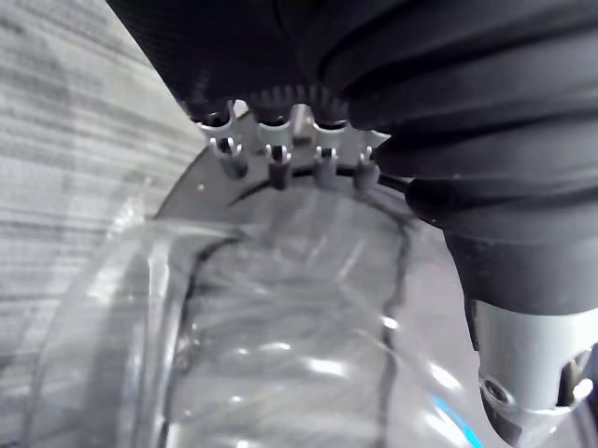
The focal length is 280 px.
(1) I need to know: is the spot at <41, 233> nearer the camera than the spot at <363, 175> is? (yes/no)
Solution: No.
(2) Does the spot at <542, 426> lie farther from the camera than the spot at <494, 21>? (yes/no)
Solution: Yes.
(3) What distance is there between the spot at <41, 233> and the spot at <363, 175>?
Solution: Somewhere around 18.2 inches.
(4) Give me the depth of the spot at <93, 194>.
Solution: Maybe 17.2 inches.
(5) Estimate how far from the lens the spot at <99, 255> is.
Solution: Maybe 17.5 inches.
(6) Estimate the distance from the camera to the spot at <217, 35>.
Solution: The spot at <217, 35> sits about 2.7 inches away.
